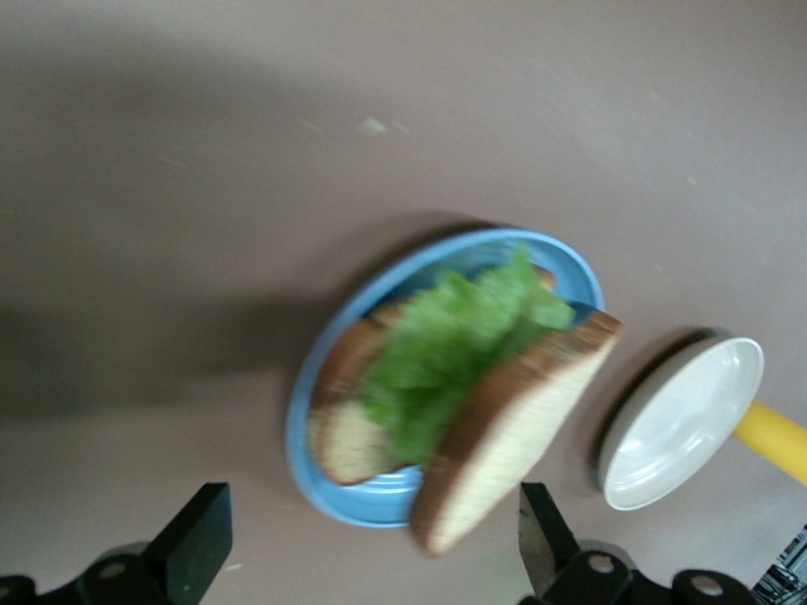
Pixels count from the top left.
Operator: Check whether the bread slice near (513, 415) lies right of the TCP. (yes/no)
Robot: Yes
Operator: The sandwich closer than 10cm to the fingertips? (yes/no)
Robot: Yes
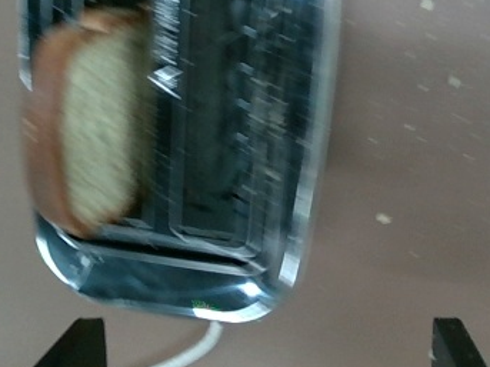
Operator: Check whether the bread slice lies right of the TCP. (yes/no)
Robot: No
